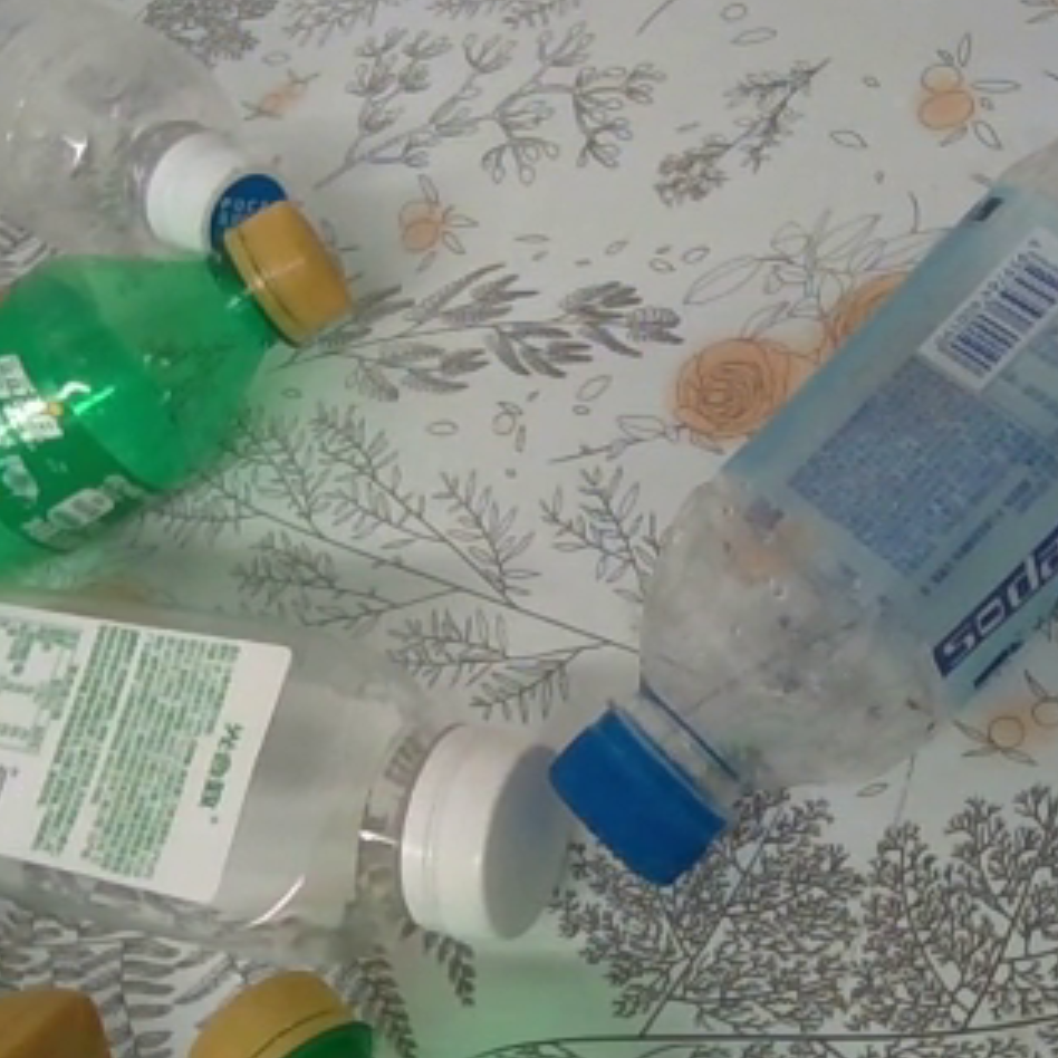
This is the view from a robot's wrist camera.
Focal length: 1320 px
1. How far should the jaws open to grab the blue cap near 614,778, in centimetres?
About 1.9 centimetres
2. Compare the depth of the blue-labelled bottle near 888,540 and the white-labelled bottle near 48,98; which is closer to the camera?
The blue-labelled bottle
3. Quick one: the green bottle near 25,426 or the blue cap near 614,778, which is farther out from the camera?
The green bottle
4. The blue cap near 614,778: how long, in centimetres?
About 3.0 centimetres
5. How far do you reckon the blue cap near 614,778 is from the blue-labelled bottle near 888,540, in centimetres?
About 6.4 centimetres
